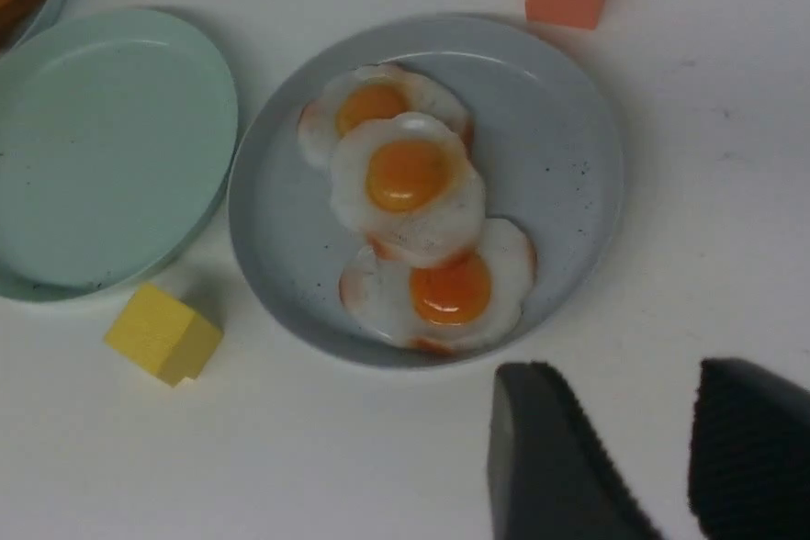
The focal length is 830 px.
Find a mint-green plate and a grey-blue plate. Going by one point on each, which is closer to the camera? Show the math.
Mint-green plate: pixel (88, 151), depth: about 48.5 cm
Grey-blue plate: pixel (545, 152), depth: about 39.8 cm
Compare the depths: 39.8 < 48.5
Closer to the camera: grey-blue plate
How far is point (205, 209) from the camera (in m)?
0.432
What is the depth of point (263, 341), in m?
0.405
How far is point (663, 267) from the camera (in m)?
0.362
